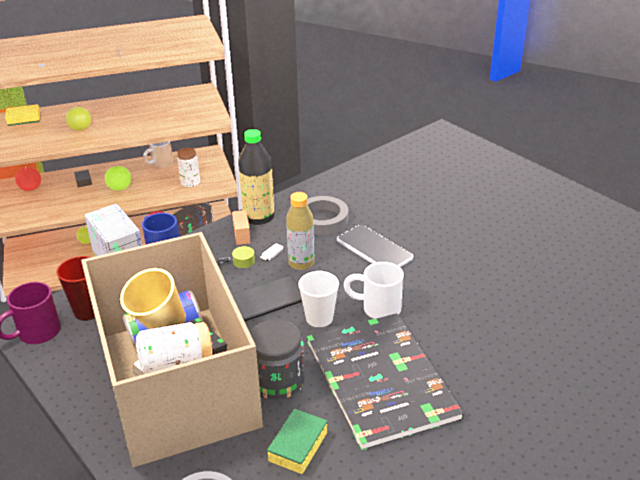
How far is the spot at [155, 181] from me, looking through this camera? Roughly is fine. 8 ft
Given 7 ft, is the sponge at [297, 441] nearer the camera than that? Reply YES or NO. YES
Tell me how far into the scene the spot at [217, 453] sits, measured from the camera. Roughly is fine. 4 ft
Distance of the spot at [465, 339] from the lens? Roughly is fine. 4 ft
Which one is more distant from the lens: the jar at [172, 346] or the cup at [319, 305]? the cup
In this picture, how far from the camera is the spot at [320, 227]? Roughly is fine. 5 ft
Which one is more distant from the lens: the spot at [274, 181] or the spot at [211, 312]? the spot at [274, 181]
How far does the phone at [267, 298] lie from the point of view of this shot? Roughly is fine. 5 ft
